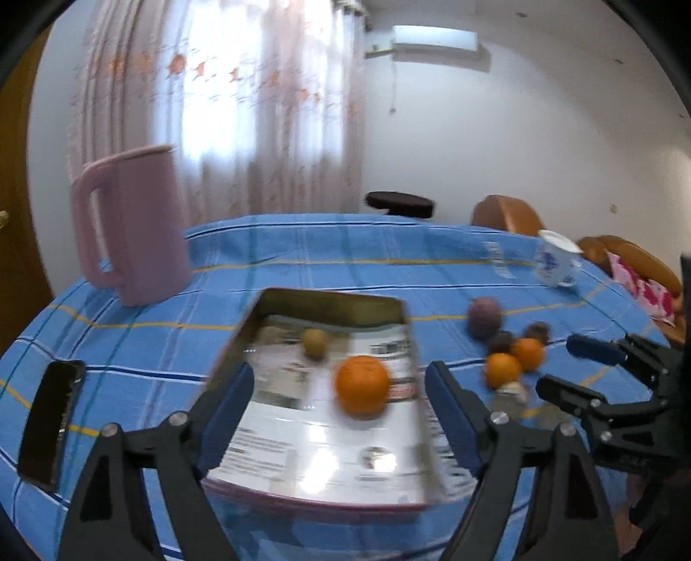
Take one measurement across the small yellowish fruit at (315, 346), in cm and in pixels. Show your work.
Physical size ≈ 3.1 cm
Opposite edges: (315, 328), (315, 361)
Size in pixels = 361 - 328 = 33 px
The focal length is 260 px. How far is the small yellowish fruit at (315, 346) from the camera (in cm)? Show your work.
Depth = focal length * physical size / size in pixels = 260 * 3.1 / 33 = 24.4 cm
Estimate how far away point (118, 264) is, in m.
0.262
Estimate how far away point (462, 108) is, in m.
1.817
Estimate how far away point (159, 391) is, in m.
0.186
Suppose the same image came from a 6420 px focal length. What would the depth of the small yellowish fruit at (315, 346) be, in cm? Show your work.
Depth = focal length * physical size / size in pixels = 6420 * 3.1 / 33 = 603.1 cm
